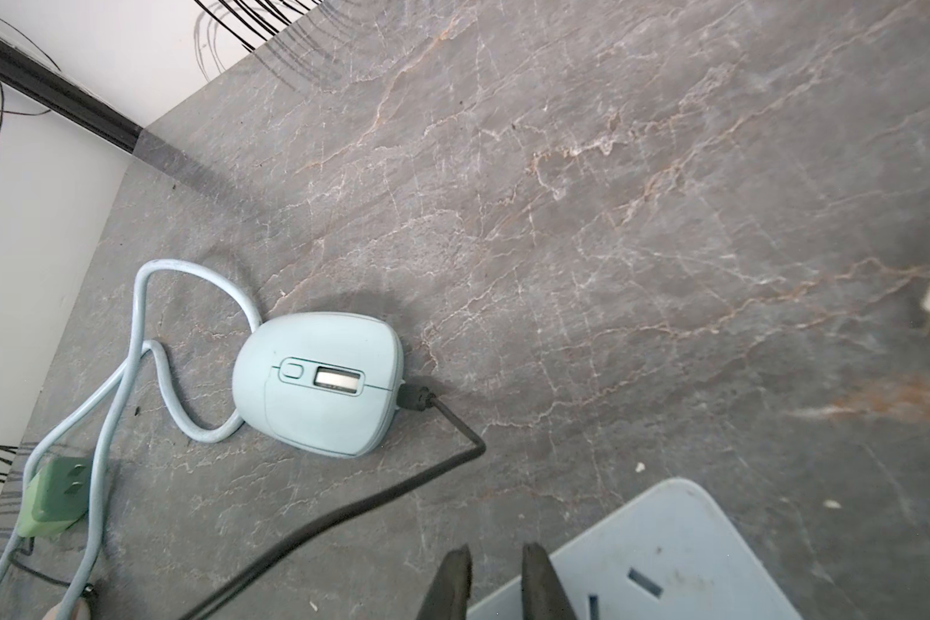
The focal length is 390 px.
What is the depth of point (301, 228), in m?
0.26
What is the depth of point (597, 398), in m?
0.14
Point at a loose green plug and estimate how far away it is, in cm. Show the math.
Position in the image: (56, 497)
Edges: (50, 536), (56, 456)
Apparent span = sqrt((56 - 50)^2 + (536 - 456)^2) = 80 px
Real span: about 5.7 cm
Distance = focal length * real span / apparent span = 390 * 5.7 / 80 = 27.8 cm
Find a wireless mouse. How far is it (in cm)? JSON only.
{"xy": [319, 383], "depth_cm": 16.2}
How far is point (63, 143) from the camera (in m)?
0.50
